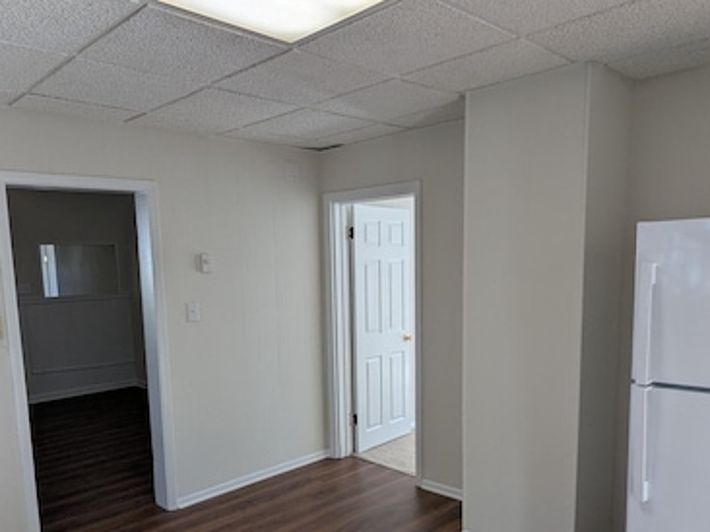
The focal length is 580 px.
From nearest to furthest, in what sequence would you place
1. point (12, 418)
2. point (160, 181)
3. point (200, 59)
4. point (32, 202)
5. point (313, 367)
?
point (200, 59), point (12, 418), point (160, 181), point (313, 367), point (32, 202)

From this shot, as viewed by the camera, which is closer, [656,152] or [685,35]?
[685,35]

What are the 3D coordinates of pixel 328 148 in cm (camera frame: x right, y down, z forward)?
(-21, -86, 456)

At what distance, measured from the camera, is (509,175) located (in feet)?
9.84

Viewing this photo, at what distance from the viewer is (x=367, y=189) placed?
4280 millimetres

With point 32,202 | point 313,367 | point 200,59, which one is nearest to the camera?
point 200,59

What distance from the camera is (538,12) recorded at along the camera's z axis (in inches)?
87.3

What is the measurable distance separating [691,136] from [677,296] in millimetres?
1172

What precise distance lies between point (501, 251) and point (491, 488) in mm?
1273

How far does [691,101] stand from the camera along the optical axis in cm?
297

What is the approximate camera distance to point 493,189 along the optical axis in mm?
3056

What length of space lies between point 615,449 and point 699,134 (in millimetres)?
1611

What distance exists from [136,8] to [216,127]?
1680mm

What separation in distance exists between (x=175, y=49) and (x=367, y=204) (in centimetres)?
254

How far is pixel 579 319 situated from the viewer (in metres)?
2.77

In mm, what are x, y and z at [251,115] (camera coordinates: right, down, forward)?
(-609, -845, 3454)

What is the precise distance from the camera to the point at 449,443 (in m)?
3.87

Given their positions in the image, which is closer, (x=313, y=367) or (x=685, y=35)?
(x=685, y=35)

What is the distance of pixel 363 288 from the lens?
471cm

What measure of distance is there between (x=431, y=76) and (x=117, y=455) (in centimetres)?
394

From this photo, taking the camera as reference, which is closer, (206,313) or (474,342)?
(474,342)

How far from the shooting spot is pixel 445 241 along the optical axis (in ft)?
12.6

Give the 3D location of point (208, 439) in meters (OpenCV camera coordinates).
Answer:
(-1.02, 1.21, 3.83)
